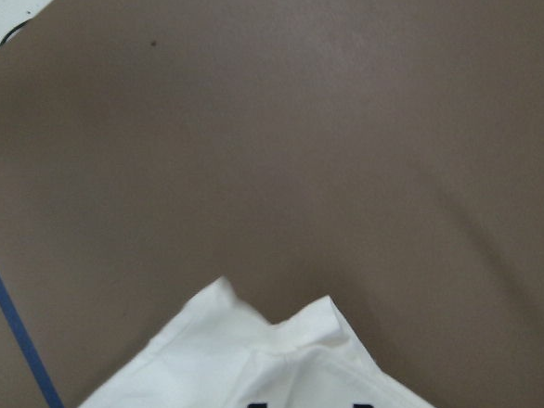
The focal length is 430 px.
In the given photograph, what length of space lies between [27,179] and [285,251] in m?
0.192

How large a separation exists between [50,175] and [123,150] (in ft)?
0.189

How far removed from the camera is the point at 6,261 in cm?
30.1

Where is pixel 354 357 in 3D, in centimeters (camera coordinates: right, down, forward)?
(4.5, 8.4, 23.6)

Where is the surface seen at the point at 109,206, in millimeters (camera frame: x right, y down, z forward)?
(-108, 1, 285)

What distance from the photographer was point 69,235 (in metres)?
0.290

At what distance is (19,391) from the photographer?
290 millimetres

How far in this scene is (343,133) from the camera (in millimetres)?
250

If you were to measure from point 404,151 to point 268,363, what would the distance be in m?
0.140

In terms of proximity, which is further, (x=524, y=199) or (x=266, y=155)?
(x=266, y=155)

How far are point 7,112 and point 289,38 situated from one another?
0.689ft

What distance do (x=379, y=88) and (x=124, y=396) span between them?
0.791 feet

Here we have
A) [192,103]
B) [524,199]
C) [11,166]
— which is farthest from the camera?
[11,166]

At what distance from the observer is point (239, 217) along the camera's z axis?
0.860 feet

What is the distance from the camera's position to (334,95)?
254 millimetres

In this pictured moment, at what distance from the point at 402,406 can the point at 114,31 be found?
29.5 cm

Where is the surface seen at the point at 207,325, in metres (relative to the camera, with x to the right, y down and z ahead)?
(-0.039, 0.072, 0.258)

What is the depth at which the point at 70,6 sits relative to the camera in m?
0.304

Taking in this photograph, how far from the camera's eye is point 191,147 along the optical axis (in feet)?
0.897

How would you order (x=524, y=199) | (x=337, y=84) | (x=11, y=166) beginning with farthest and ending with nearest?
(x=11, y=166) → (x=337, y=84) → (x=524, y=199)

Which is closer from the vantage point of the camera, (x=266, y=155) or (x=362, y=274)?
(x=362, y=274)

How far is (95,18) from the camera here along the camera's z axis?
11.75 inches
